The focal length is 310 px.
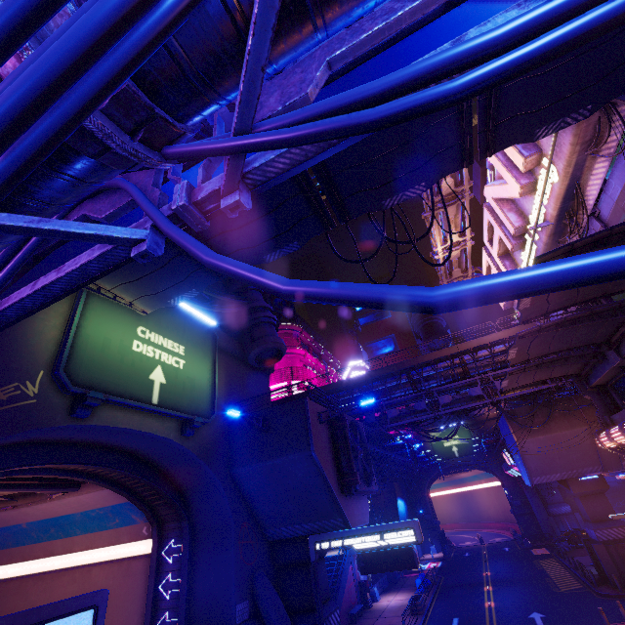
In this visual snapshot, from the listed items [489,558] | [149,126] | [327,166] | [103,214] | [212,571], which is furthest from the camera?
[489,558]

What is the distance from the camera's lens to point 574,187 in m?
11.5

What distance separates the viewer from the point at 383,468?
3275 cm

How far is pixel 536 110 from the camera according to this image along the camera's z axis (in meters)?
7.91

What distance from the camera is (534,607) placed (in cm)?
2356

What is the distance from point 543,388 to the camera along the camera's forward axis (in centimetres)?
2612

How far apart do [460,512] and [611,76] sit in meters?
93.6

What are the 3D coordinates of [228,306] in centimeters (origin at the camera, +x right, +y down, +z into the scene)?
(-536, -40, 1984)

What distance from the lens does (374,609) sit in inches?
1135

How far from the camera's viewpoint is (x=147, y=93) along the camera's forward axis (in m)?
2.38

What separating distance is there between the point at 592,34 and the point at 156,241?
3.40 m

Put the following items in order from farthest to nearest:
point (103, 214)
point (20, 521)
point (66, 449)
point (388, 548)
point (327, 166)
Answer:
point (20, 521) > point (388, 548) > point (66, 449) > point (327, 166) > point (103, 214)

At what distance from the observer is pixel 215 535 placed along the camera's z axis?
15.8 metres

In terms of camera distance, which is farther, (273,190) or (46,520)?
(46,520)

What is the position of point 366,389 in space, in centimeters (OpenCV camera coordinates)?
(549, 777, 3166)

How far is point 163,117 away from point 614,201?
14.3 metres

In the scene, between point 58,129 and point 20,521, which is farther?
point 20,521

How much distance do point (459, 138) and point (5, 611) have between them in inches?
1264

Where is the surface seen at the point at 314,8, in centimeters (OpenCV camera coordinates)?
(2, -212, 218)

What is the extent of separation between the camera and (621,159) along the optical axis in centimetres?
980

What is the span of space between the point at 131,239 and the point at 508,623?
32964 millimetres

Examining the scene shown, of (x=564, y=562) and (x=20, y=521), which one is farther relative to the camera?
(x=564, y=562)

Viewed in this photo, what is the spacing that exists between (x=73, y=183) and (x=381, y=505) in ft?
218
